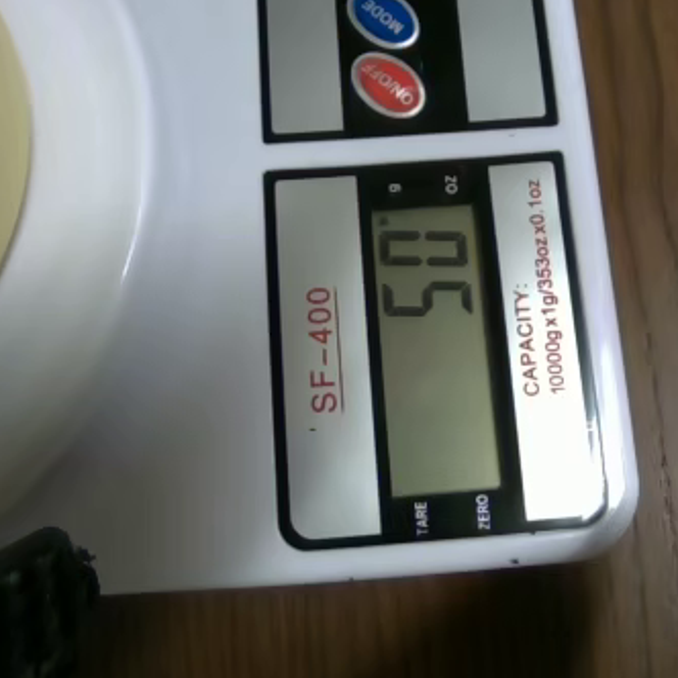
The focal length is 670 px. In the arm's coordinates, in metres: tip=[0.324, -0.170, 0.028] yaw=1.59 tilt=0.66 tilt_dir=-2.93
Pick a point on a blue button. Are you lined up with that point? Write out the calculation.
Blue button: pixel (382, 15)
Where the gripper would land if lowered straight down: (413, 562)
Error right in the picture ≈ -0.007 m
Error up in the picture ≈ 0.102 m
Picture right, in the arm's axes = (cos(yaw), sin(yaw)) = (cos(1.59), sin(1.59)) = (-0.019, 1.000)
Picture up, in the arm's axes = (-sin(yaw), cos(yaw)) = (-1.000, -0.019)
Move = error right * picture right + error up * picture up = -0.007 * (-0.019, 1.000) + 0.102 * (-1.000, -0.019) = (-0.102, -0.009) m
Goal = tip + move = (0.324, -0.170) + (-0.102, -0.009) = (0.222, -0.179) m
Distance to move = sqrt((-0.102)^2 + (-0.009)^2) = 0.102 m
Lined up (within 0.02 m)? 0.102 >= 0.02, so no
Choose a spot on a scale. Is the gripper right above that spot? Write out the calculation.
Scale: pixel (295, 329)
Where the gripper would land if lowered straight down: (413, 562)
Error right in the picture ≈ -0.021 m
Error up in the picture ≈ 0.039 m
Picture right, in the arm's axes = (cos(yaw), sin(yaw)) = (cos(1.59), sin(1.59)) = (-0.019, 1.000)
Picture up, in the arm's axes = (-sin(yaw), cos(yaw)) = (-1.000, -0.019)
Move = error right * picture right + error up * picture up = -0.021 * (-0.019, 1.000) + 0.039 * (-1.000, -0.019) = (-0.039, -0.022) m
Goal = tip + move = (0.324, -0.170) + (-0.039, -0.022) = (0.285, -0.192) m
Distance to move = sqrt((-0.039)^2 + (-0.022)^2) = 0.045 m
Lined up (within 0.02 m)? 0.045 >= 0.02, so no
